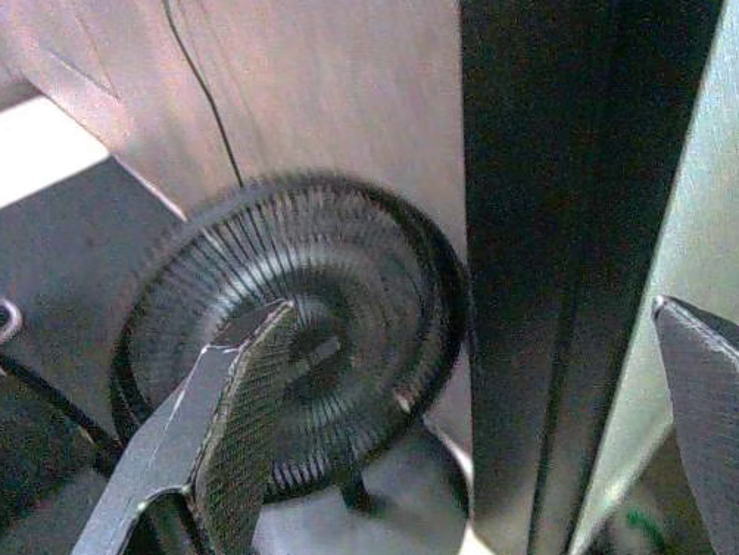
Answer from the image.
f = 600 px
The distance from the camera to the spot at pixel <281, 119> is 68.7 centimeters.
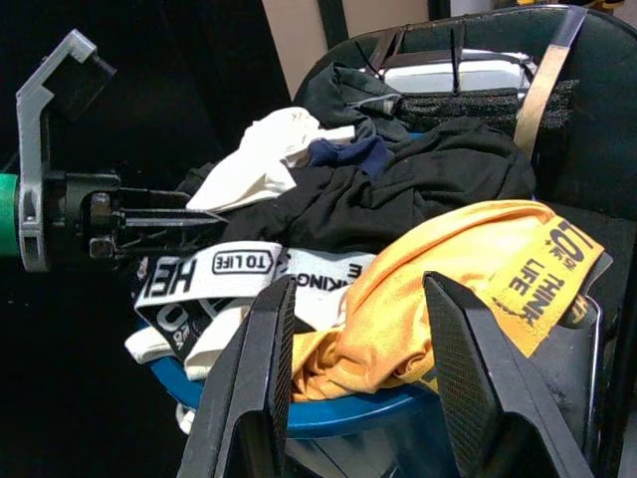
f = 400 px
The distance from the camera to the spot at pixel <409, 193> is 24.5 centimeters.
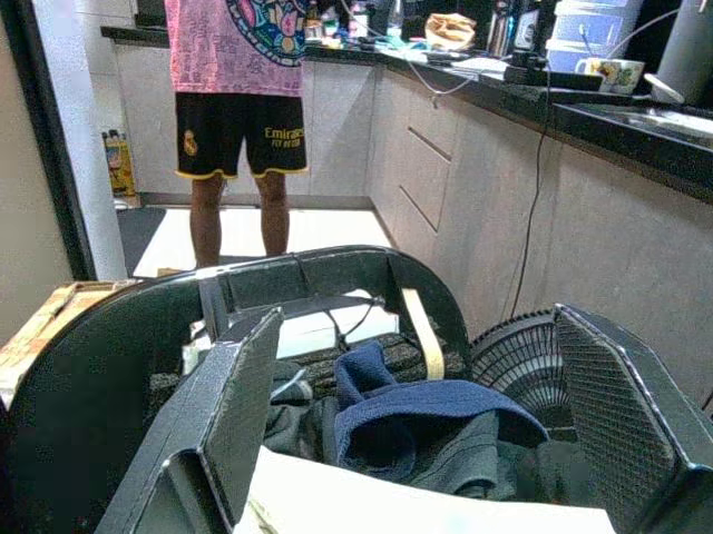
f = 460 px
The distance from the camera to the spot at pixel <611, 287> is 72.9 centimeters.
